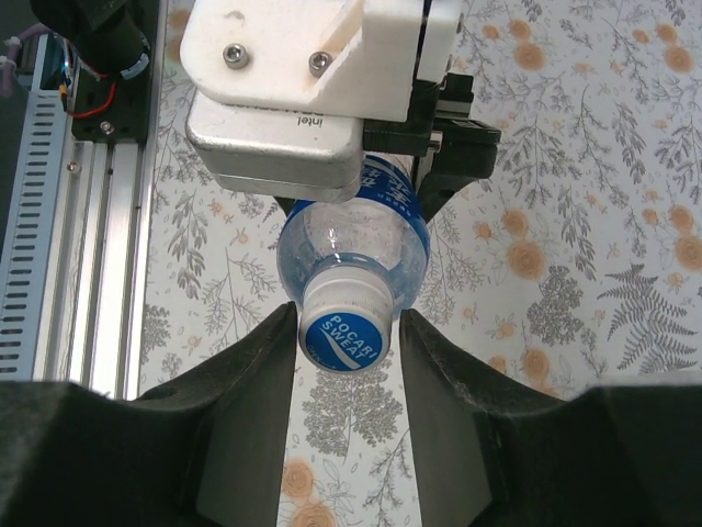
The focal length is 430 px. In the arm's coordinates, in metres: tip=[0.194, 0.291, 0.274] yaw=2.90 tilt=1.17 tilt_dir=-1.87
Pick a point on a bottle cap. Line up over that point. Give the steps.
Bottle cap: pixel (346, 329)
Spot straight below the gripper: (348, 317)
Gap right in the picture ≈ -0.002 m
Gap up in the picture ≈ -0.006 m
Picture right, in the arm's axes = (cos(yaw), sin(yaw)) = (cos(2.90), sin(2.90)) = (-0.971, 0.239)
Picture up, in the arm's axes = (-sin(yaw), cos(yaw)) = (-0.239, -0.971)
Move = gap right · picture right + gap up · picture up = -0.002 · (-0.971, 0.239) + (-0.006) · (-0.239, -0.971) = (0.003, 0.005) m
New position = tip + move = (0.194, 0.291) + (0.003, 0.005) = (0.197, 0.296) m
Length of the move = √(0.003² + 0.005²) = 0.006 m
Lined up before the move (within 0.02 m)? 0.006 < 0.02, so yes
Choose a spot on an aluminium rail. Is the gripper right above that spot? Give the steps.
Aluminium rail: pixel (66, 220)
Spot straight below the gripper: (348, 317)
Gap right in the picture ≈ -0.245 m
Gap up in the picture ≈ 0.134 m
Picture right, in the arm's axes = (cos(yaw), sin(yaw)) = (cos(2.90), sin(2.90)) = (-0.971, 0.239)
Picture up, in the arm's axes = (-sin(yaw), cos(yaw)) = (-0.239, -0.971)
Move = gap right · picture right + gap up · picture up = -0.245 · (-0.971, 0.239) + 0.134 · (-0.239, -0.971) = (0.206, -0.189) m
New position = tip + move = (0.194, 0.291) + (0.206, -0.189) = (0.400, 0.102) m
Length of the move = √(0.206² + (-0.189)²) = 0.280 m
Lined up (within 0.02 m)? 0.280 ≥ 0.02, so no
